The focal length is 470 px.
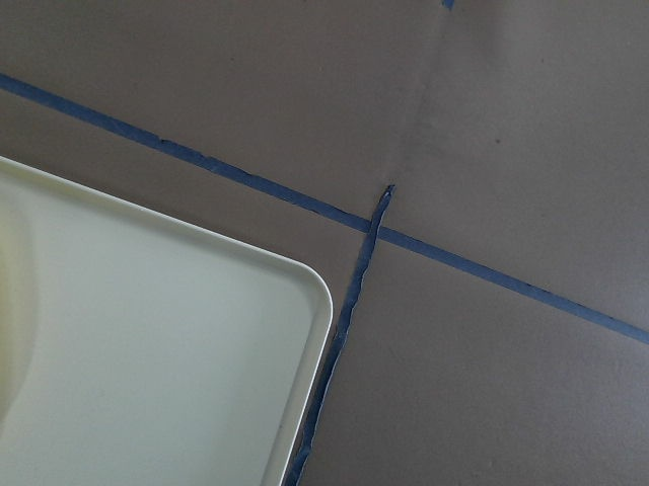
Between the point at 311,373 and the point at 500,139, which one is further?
the point at 500,139

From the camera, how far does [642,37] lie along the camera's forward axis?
446 millimetres

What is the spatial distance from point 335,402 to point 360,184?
161 mm

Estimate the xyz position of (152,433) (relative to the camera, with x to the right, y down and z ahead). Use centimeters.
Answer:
(-11.1, 12.1, 30.2)

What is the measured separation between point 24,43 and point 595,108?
1.505 ft

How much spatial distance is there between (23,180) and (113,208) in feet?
0.189

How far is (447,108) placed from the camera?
1.267ft

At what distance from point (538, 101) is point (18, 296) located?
1.392 feet

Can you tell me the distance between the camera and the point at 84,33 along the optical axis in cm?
32.9

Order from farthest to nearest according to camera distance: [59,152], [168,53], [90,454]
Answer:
[168,53] → [59,152] → [90,454]

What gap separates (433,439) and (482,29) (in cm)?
33.9

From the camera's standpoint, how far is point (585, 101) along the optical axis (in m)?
0.420

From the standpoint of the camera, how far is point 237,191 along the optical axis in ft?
1.109

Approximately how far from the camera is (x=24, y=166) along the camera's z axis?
30.2cm

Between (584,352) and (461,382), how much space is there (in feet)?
0.371

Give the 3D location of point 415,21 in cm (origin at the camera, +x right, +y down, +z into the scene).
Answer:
(7.5, -18.6, 39.1)

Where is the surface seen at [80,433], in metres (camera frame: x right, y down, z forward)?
(-0.152, 0.117, 0.293)

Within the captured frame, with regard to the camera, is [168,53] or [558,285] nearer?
[168,53]

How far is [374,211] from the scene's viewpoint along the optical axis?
36.0 centimetres

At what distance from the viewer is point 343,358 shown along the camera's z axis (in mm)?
339

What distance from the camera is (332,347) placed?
0.338 m

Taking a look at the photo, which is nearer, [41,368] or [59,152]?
[41,368]

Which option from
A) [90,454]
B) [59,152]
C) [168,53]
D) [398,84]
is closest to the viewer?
[90,454]
